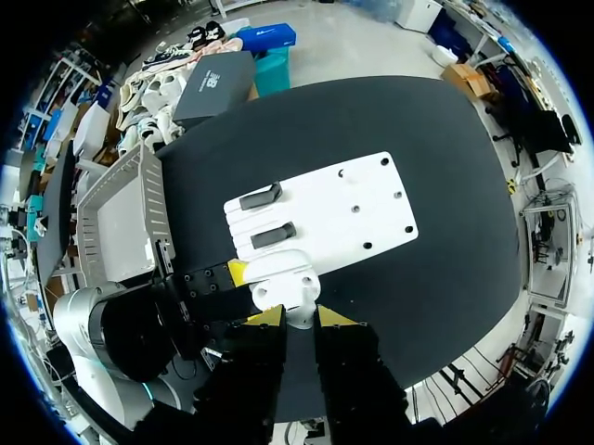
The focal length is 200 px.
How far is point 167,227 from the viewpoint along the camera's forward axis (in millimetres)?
313

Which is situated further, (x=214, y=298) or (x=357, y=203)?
(x=357, y=203)

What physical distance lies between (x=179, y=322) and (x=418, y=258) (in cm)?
35.6

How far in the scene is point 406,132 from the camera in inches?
12.00

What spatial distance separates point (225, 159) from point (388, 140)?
0.30 metres

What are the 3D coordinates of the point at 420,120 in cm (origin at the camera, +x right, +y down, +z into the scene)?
(25.1, -23.5, 30.4)

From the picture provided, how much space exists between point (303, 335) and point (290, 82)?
1.48 meters

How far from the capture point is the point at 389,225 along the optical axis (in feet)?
0.97

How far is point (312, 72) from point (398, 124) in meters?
1.27

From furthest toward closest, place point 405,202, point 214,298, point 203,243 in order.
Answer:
1. point 203,243
2. point 405,202
3. point 214,298

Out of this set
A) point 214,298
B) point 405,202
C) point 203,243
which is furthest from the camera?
point 203,243

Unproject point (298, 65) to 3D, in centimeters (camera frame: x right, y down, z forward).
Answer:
(-2.1, -129.7, 110.1)

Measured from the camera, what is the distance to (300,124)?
0.31m

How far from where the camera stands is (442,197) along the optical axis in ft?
0.98

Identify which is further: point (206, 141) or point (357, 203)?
point (206, 141)

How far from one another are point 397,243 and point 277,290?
240 millimetres

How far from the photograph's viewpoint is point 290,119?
1.030 ft

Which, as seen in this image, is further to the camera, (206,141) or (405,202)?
(206,141)

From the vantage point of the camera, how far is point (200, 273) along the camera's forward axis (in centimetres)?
13.7

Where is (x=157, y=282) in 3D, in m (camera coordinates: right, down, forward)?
(-0.122, 0.042, 0.130)

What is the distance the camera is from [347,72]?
1.09 meters

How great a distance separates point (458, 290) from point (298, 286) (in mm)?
381

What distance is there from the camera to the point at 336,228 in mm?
300
